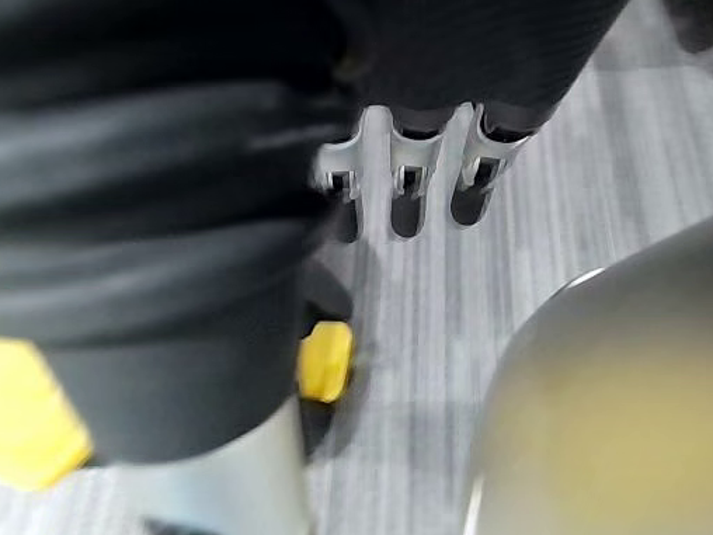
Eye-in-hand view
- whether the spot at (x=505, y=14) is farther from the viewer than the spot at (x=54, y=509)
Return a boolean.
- False
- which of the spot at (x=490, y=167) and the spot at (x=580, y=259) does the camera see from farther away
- The spot at (x=580, y=259).
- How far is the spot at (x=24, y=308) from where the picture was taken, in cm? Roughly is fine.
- About 4 cm.
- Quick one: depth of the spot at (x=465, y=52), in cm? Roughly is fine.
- About 6 cm.
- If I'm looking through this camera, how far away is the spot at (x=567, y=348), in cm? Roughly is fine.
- About 14 cm.
